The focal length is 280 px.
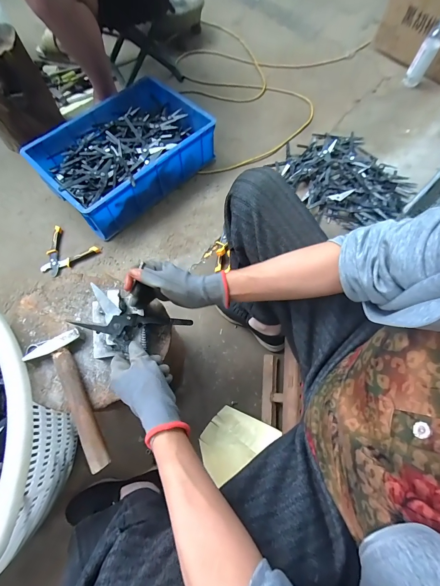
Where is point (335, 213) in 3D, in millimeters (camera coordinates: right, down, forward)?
(380, -262, 920)

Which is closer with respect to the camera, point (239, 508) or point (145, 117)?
point (239, 508)

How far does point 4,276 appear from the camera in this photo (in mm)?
857

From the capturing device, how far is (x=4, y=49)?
773 mm

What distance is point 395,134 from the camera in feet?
3.480

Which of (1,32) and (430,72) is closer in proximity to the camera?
(1,32)

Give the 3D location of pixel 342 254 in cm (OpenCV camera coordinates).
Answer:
(15.2, -4.8, 34.5)

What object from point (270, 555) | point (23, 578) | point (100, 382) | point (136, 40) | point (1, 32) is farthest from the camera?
point (136, 40)

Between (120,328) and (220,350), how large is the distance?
1.319 ft

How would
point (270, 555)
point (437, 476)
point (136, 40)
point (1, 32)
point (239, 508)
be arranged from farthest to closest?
1. point (136, 40)
2. point (1, 32)
3. point (239, 508)
4. point (270, 555)
5. point (437, 476)

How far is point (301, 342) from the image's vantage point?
45.6cm

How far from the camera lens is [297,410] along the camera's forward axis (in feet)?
1.641

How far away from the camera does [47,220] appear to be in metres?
0.899

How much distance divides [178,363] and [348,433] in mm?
556

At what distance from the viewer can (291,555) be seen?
293 mm

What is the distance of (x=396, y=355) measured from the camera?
0.796ft

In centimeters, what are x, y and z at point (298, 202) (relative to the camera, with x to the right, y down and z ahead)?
(11.6, -13.4, 41.0)

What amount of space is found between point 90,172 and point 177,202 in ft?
0.900

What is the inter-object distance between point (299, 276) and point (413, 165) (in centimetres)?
93.0

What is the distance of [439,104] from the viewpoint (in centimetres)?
110.2

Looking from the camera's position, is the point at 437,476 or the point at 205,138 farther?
the point at 205,138

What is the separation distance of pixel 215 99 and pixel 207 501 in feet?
4.292

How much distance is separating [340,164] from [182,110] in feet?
1.862
